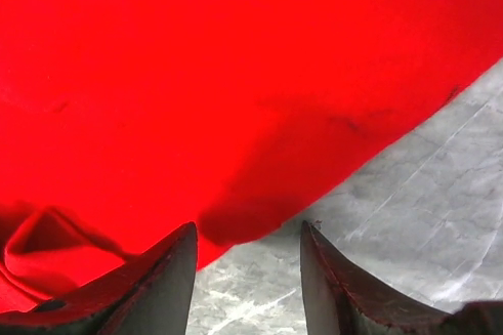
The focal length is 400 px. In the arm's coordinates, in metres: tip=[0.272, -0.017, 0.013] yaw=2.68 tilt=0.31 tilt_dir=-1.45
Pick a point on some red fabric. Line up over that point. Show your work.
Red fabric: pixel (126, 90)
Spot straight below the gripper: (246, 233)
Error right in the picture ≈ -0.037 m
Error up in the picture ≈ 0.053 m
Picture right, in the arm's axes = (cos(yaw), sin(yaw)) = (cos(2.68), sin(2.68)) = (-0.895, 0.445)
Picture up, in the arm's axes = (-sin(yaw), cos(yaw)) = (-0.445, -0.895)
Move = error right · picture right + error up · picture up = -0.037 · (-0.895, 0.445) + 0.053 · (-0.445, -0.895) = (0.010, -0.064) m
Target = tip + move = (0.272, -0.017) + (0.010, -0.064) = (0.282, -0.081) m
Length of the move = √(0.010² + (-0.064)²) = 0.065 m
Lined up already (within 0.02 m)? 0.065 ≥ 0.02, so no
